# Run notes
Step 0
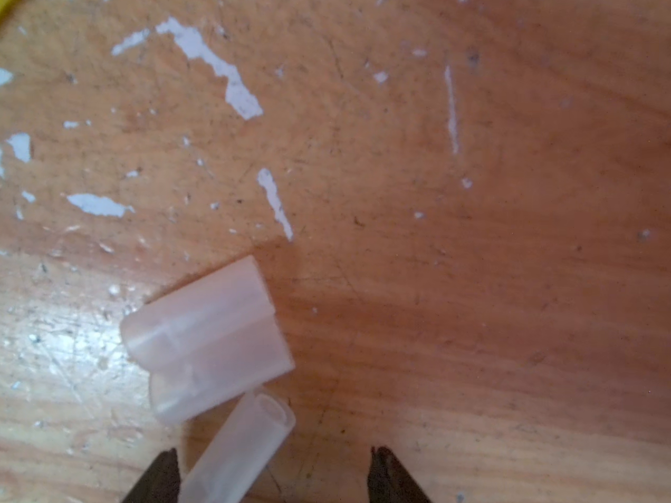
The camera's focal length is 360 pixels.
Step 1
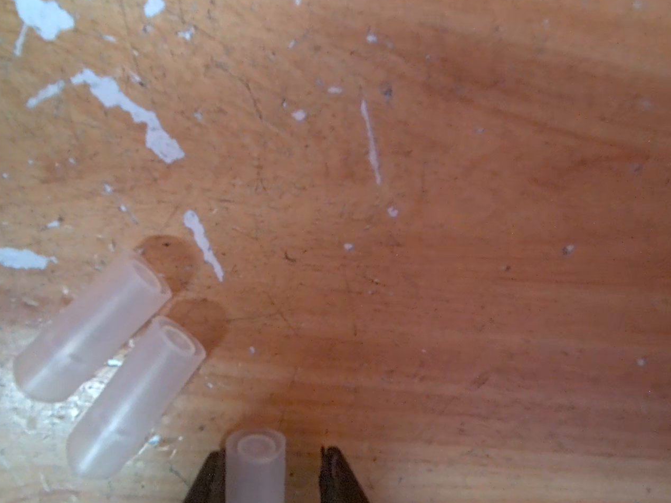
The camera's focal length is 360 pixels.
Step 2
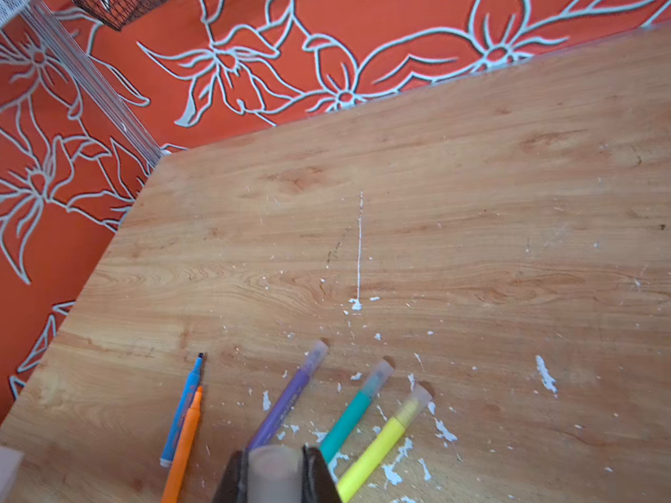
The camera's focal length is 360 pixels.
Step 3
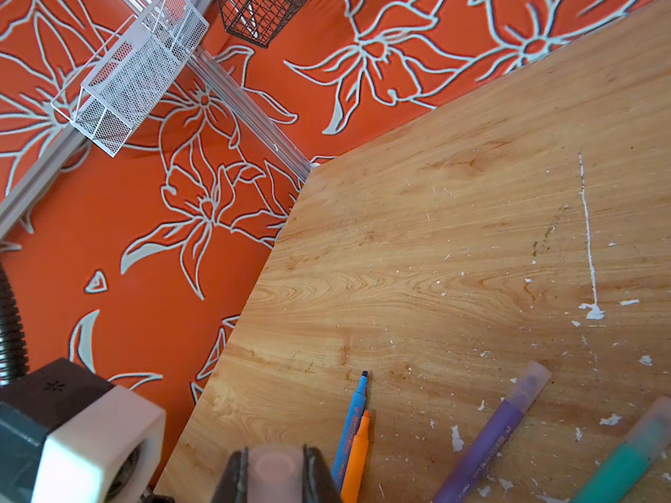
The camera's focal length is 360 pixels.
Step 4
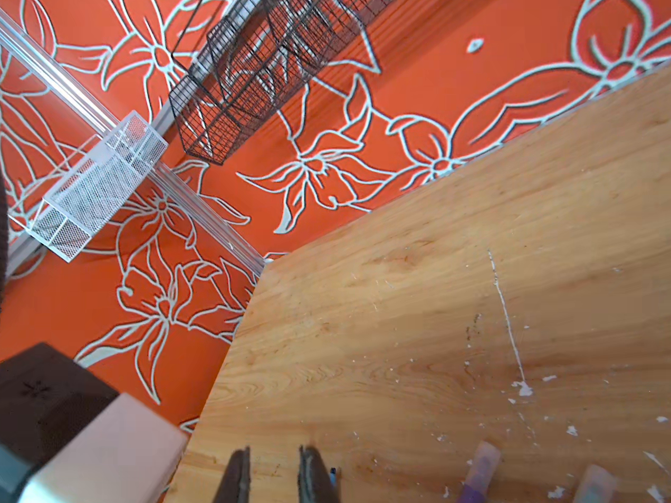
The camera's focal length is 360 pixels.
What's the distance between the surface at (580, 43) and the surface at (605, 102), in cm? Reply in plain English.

The distance is about 7.8 cm.

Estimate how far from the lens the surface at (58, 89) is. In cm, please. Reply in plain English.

66.3 cm from the camera.

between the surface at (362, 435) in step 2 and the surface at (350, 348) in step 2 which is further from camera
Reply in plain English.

The surface at (350, 348) in step 2 is farther.

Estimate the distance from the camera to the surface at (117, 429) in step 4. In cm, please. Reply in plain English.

Depth: 7.1 cm.

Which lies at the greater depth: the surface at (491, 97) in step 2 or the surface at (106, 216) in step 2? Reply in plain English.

The surface at (106, 216) in step 2, by depth.

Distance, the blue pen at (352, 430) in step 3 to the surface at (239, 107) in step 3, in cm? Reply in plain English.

Close to 69.2 cm.

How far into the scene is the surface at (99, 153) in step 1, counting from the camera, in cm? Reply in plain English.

I'd say 8.2 cm.

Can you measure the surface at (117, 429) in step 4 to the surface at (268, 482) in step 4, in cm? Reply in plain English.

Best guess: 3.6 cm.

